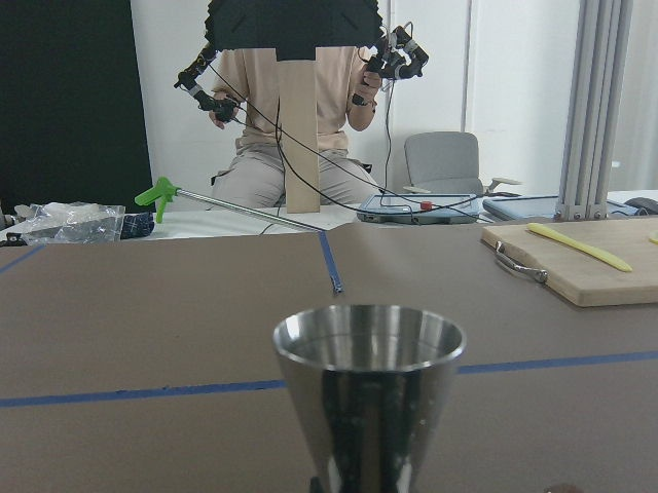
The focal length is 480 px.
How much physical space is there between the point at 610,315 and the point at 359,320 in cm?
28.9

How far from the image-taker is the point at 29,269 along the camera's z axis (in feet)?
1.926

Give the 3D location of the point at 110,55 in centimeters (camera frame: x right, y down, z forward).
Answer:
(-101.6, -89.8, 221.3)

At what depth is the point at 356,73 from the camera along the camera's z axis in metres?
1.693

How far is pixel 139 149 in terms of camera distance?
7.686ft

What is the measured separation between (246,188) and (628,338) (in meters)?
1.304

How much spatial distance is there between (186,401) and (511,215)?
3.143 feet

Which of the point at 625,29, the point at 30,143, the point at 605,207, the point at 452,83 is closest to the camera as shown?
the point at 625,29

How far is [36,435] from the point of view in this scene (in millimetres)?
285

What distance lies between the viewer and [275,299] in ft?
1.556

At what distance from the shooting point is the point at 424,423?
182 millimetres

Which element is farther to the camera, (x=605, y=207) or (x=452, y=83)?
(x=452, y=83)

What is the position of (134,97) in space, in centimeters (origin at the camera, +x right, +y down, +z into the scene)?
(-93.1, -72.6, 227.7)

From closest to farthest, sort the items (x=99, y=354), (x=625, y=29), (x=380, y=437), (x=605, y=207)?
(x=380, y=437) → (x=99, y=354) → (x=625, y=29) → (x=605, y=207)

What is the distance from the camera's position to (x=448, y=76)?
2531mm

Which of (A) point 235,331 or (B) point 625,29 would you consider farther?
(B) point 625,29

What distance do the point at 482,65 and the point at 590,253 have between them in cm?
230.2

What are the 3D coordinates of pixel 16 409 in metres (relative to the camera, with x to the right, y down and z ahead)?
(-0.205, 0.105, 0.311)

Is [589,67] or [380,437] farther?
[589,67]

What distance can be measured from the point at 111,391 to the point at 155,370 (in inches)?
1.36

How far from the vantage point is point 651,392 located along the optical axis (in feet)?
1.004

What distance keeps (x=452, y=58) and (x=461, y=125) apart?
35.3 cm

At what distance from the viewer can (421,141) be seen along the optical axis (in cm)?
245.1
